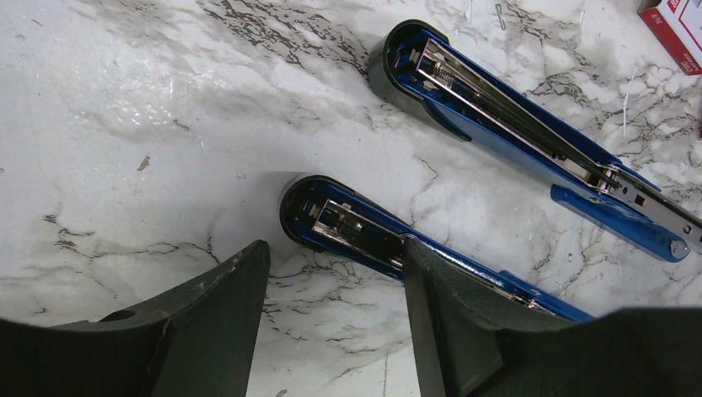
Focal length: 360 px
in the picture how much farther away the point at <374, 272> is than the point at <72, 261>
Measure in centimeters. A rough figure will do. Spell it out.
five centimetres
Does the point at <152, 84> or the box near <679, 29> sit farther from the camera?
the box near <679, 29>
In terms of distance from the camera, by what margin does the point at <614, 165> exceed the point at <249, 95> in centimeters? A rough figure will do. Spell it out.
five centimetres
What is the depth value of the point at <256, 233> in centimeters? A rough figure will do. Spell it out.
fifteen centimetres
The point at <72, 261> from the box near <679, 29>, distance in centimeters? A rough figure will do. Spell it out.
thirty-three centimetres
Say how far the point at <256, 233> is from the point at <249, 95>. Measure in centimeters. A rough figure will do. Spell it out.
six centimetres
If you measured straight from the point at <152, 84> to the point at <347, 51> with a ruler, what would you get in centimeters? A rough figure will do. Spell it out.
eight centimetres
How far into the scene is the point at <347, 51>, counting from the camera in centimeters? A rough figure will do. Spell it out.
fifteen centimetres
